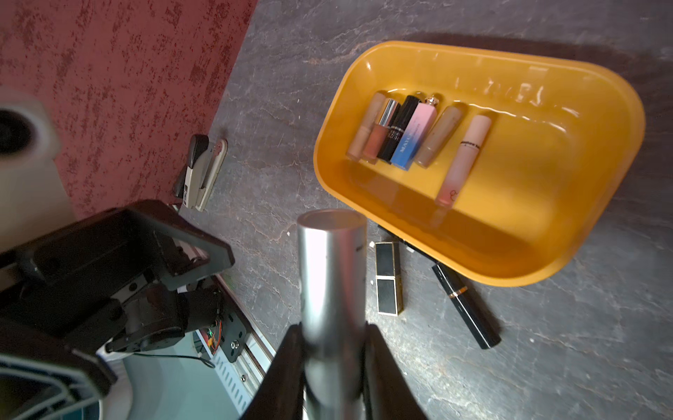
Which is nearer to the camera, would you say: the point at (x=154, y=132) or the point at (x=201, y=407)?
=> point at (x=201, y=407)
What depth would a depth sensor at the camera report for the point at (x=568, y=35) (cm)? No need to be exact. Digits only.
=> 22
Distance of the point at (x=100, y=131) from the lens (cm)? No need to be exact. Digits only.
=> 46
